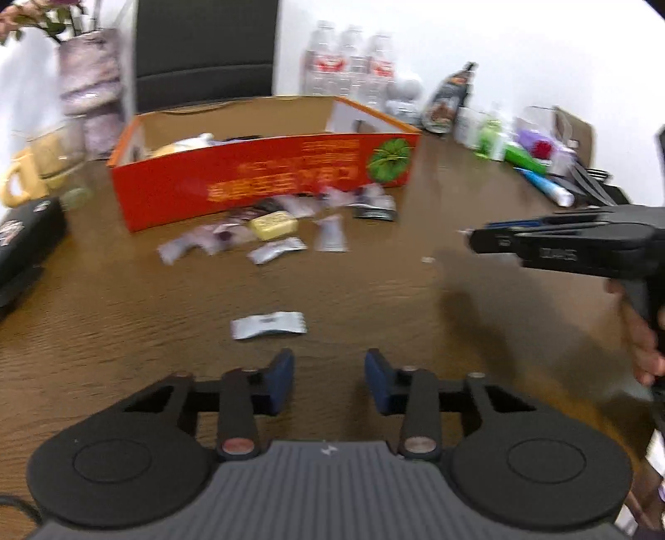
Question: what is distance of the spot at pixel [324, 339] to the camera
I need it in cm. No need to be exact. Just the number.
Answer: 19

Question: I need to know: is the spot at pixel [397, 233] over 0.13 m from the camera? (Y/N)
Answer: Y

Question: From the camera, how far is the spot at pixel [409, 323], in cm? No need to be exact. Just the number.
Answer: 21

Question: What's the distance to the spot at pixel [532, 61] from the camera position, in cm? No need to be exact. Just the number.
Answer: 66

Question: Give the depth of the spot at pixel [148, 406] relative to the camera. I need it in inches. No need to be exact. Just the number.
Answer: 3

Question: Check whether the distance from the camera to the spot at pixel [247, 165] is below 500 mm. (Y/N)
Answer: Y

